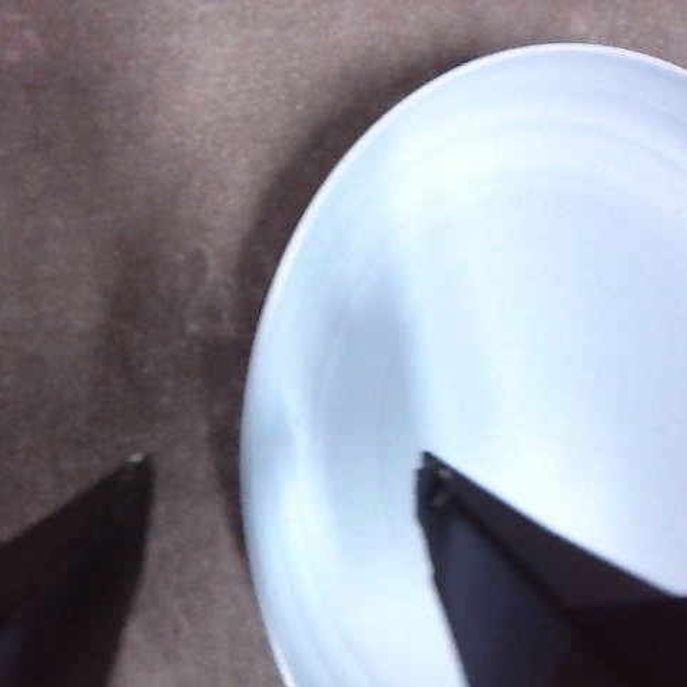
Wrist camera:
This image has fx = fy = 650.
hand lateral shift for the plate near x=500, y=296	right 60 millimeters
the plate forward offset from fingertips along the gripper's pointing direction	58 millimeters
the plate up/down from approach axis (gripper frame)	up 21 millimeters
